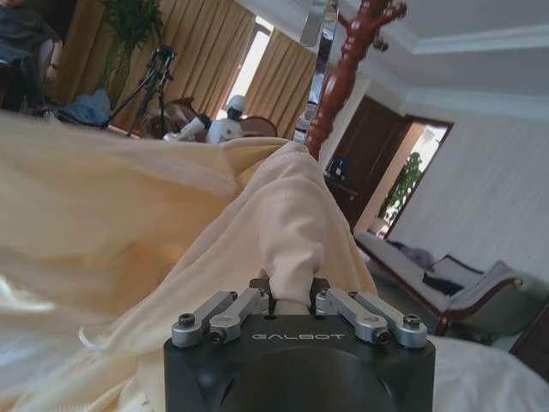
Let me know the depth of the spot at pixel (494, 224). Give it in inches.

Estimated at 136.5 inches.

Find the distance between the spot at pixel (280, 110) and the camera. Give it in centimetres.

It's 529.5 centimetres away.

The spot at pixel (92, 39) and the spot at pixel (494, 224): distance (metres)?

5.080 metres or so.

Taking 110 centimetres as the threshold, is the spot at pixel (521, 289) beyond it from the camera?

Yes

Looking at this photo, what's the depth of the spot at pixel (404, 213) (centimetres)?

451.2 centimetres from the camera.

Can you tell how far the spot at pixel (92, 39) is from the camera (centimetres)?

Approximately 407.7 centimetres.

